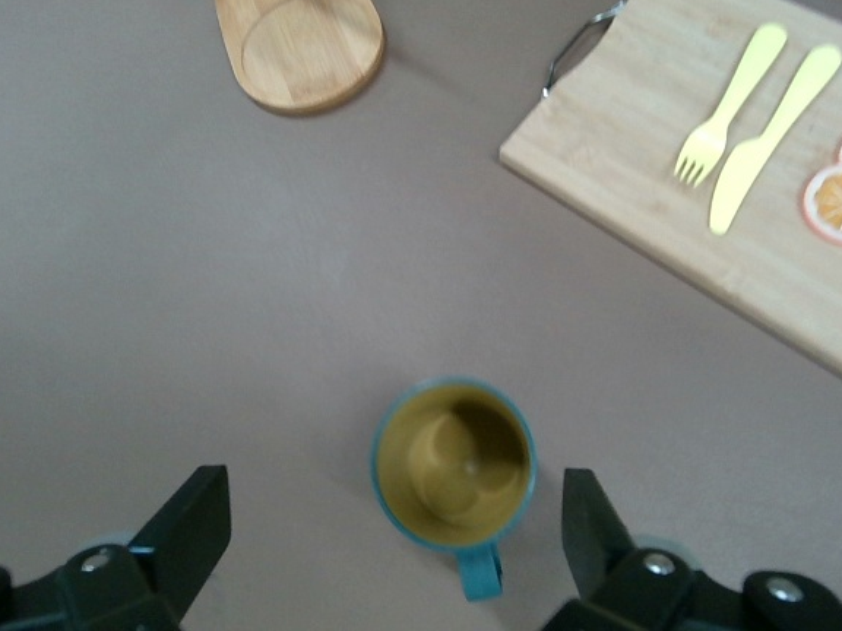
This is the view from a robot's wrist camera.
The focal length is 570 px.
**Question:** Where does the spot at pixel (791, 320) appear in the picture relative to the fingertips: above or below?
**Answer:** Above.

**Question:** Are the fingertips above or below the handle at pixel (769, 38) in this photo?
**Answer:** Below.

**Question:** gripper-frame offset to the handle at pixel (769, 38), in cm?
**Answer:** Right by 26.5 cm; up by 22.6 cm; forward by 28.0 cm.

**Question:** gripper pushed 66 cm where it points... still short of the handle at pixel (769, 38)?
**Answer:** No.

